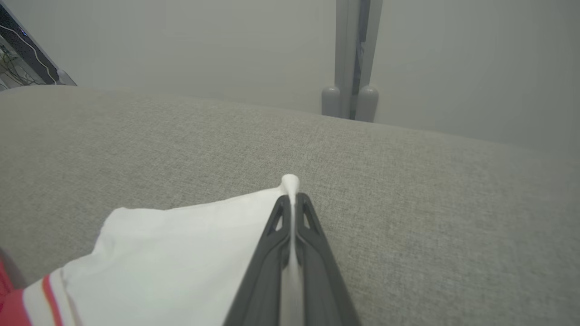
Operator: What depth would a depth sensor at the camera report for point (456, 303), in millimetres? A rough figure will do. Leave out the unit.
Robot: 100
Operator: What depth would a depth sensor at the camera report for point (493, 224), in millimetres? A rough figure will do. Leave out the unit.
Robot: 125
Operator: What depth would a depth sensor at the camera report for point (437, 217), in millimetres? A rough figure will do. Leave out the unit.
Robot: 132
